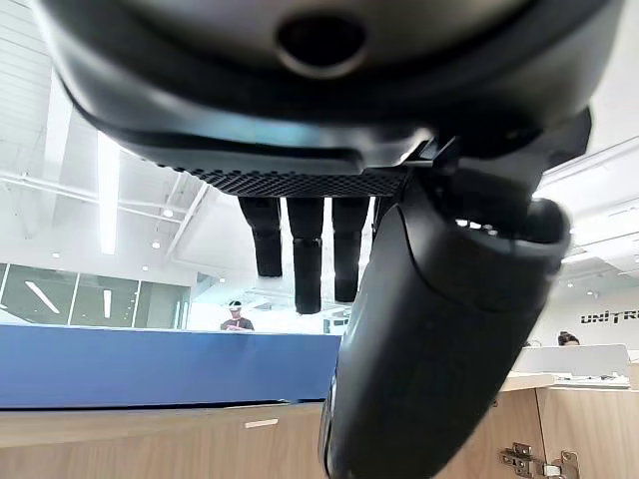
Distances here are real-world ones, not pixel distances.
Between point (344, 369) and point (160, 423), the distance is 15 cm.
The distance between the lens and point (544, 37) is 4 cm.
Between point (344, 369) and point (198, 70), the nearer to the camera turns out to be point (198, 70).
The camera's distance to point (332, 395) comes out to 8 cm.
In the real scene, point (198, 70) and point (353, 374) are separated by 7 cm, point to point.
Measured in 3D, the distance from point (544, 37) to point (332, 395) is 9 cm.
